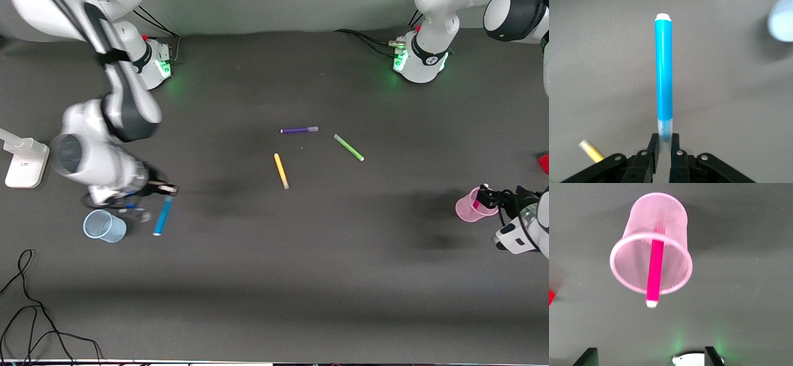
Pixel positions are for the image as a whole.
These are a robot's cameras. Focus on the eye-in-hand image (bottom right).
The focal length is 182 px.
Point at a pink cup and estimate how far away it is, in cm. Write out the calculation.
Position in the image: (631, 281)
Edge pixels: (637, 292), (680, 202)
Span in the image = √((680 − 637)² + (292 − 202)²) = 100 px
Real span ≈ 12.8 cm
Distance from the camera = focal length × real span / span in the image = 182 × 12.8 / 100 = 23.3 cm
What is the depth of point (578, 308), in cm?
46.1
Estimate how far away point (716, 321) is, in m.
0.466
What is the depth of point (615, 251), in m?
0.183
